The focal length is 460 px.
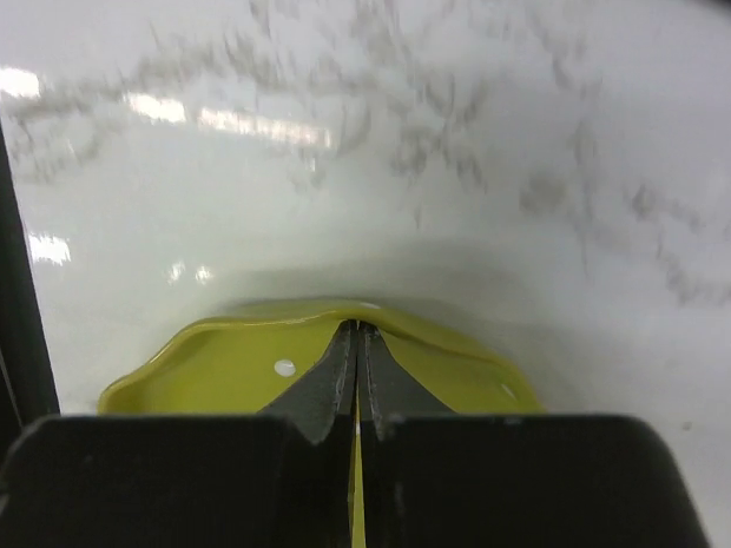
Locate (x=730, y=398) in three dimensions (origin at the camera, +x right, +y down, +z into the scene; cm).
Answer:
(13.6, 4.7, 17.0)

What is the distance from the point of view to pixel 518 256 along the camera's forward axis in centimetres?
15.0

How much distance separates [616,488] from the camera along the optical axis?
0.102 feet

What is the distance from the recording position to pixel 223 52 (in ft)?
0.42

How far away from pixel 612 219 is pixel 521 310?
1.61 inches

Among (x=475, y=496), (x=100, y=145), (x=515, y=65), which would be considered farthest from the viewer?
(x=100, y=145)

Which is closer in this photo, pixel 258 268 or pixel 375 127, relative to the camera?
pixel 375 127

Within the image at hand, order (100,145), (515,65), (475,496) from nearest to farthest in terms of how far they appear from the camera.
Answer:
(475,496) → (515,65) → (100,145)

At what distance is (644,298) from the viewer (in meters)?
0.15

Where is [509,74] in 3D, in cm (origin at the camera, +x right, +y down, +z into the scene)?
(3.9, -5.4, 12.4)

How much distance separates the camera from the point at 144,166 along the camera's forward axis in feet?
0.48

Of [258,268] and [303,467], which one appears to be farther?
[258,268]

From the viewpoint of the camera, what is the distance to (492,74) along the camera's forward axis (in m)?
0.12

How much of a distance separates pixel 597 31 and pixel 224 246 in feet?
0.41

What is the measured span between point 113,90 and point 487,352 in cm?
14.8

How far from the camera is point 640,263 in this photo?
0.15m

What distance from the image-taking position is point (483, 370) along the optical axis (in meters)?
0.17

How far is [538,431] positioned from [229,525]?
0.88 inches

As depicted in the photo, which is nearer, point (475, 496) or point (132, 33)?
point (475, 496)

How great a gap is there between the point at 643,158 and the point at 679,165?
1.1 centimetres

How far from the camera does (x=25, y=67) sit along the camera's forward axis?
13.3 centimetres

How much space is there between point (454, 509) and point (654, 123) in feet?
0.44

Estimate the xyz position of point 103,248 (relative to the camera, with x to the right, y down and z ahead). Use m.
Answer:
(-0.092, -0.009, 0.161)
